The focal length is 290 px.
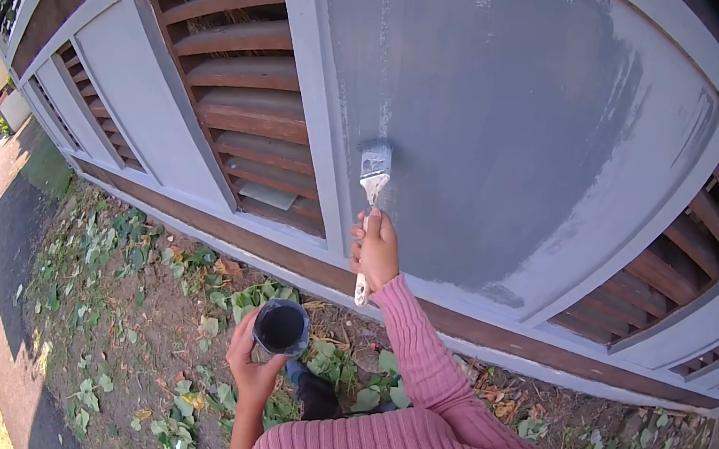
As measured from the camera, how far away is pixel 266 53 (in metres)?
0.567

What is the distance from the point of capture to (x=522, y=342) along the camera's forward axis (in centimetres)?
87.3

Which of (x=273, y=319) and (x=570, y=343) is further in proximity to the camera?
(x=570, y=343)

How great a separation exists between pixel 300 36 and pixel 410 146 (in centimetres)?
23.8

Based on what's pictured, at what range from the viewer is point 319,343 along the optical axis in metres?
1.243

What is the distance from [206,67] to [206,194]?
49.9 centimetres

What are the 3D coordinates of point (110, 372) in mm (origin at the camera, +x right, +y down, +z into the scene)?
(-1447, 847, 1041)

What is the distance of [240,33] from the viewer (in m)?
0.419

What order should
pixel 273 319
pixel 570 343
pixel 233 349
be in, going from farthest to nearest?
pixel 570 343 > pixel 273 319 > pixel 233 349

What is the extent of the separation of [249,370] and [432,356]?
0.229m

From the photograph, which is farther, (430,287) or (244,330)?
(430,287)

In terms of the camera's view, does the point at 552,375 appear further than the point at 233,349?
Yes

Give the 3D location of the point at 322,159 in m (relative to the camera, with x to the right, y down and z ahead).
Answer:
(-0.068, -0.124, 0.539)

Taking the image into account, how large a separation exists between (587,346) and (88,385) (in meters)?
2.557

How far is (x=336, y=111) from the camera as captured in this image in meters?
0.447

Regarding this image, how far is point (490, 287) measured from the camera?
66.4 cm

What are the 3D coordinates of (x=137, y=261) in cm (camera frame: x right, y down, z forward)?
(-140.7, 21.0, 143.2)

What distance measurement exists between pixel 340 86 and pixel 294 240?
0.603 m

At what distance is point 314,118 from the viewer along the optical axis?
46.0cm

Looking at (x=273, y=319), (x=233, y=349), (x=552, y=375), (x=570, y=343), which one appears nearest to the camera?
(x=233, y=349)

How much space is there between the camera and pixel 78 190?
6.235 ft

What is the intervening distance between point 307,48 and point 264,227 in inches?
26.67

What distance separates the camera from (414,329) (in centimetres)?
33.4
